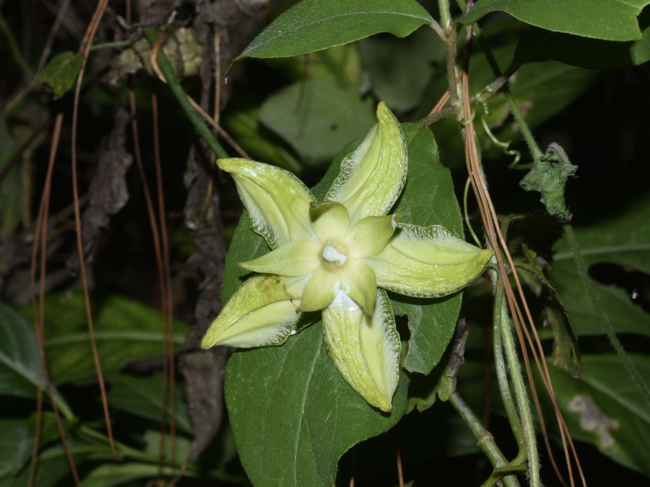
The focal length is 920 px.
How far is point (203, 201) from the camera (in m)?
0.251
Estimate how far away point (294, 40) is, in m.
0.167
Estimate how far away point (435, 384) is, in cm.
18.6
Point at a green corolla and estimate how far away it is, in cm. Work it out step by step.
Position in the image: (340, 262)
Edge pixels: (281, 343), (400, 126)
Size in pixels = sqrt((400 - 281)^2 + (343 - 126)^2) = 247 px
Physical size: about 4.7 cm
Distance = focal length * physical size / size in pixels = 920 * 4.7 / 247 = 17.5 cm
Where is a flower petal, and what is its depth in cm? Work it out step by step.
Position in the image: (428, 261)
Edge pixels: (366, 263), (492, 255)
Size in pixels = sqrt((492 - 366)^2 + (263 - 255)^2) = 126 px
Physical size: about 2.3 cm
Distance = focal length * physical size / size in pixels = 920 * 2.3 / 126 = 16.8 cm
